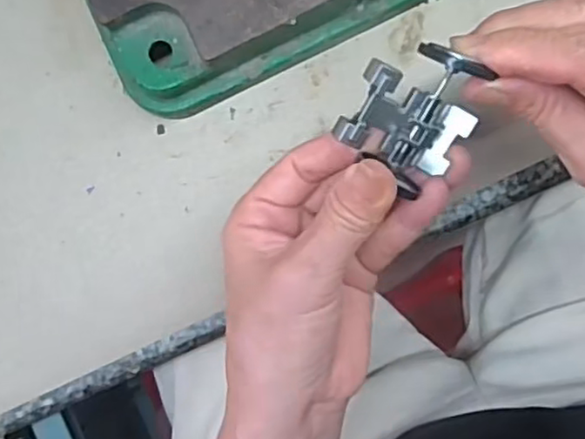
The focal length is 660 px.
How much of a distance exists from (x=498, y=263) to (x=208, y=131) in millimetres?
315

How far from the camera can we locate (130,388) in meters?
0.555

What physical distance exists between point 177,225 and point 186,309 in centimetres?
4.2

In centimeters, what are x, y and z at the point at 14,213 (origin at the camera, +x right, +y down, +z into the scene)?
(-14.1, -0.3, 32.8)

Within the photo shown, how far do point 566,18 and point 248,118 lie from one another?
0.153m

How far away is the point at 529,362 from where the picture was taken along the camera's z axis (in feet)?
1.535

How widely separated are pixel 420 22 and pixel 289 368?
0.572ft

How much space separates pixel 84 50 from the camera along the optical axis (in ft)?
1.062

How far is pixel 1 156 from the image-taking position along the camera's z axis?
329mm

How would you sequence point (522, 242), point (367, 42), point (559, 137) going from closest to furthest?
point (559, 137)
point (367, 42)
point (522, 242)

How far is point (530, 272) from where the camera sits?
501 millimetres

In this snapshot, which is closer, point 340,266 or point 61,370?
point 340,266

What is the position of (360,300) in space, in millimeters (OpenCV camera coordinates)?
(29, 34, 282)

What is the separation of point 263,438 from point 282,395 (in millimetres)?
20

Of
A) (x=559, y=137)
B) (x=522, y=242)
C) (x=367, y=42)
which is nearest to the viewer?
(x=559, y=137)

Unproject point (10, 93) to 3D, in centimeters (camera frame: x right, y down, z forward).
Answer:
(-14.3, -6.4, 32.6)

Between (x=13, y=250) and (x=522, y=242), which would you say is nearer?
(x=13, y=250)

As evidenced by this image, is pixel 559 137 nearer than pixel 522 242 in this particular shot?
Yes

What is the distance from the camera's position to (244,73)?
305 millimetres

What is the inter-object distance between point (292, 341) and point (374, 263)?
0.054m

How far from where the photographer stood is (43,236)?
1.071ft

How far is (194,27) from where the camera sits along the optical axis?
27.9 centimetres

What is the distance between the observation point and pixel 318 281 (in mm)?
237
